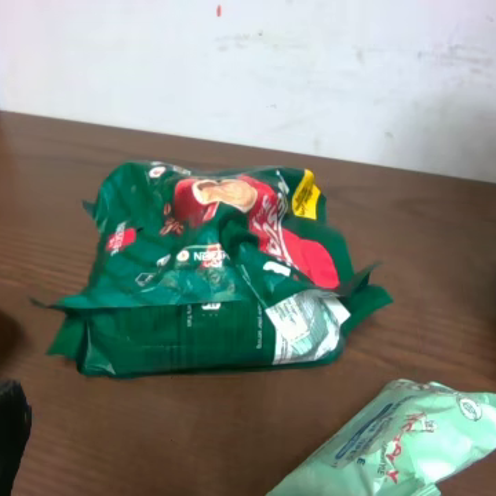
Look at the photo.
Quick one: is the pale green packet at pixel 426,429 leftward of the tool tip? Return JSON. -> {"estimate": false}
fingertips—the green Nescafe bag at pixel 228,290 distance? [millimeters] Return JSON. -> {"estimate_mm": 181}
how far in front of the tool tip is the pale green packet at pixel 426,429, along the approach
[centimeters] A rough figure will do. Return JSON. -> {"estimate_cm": 8}
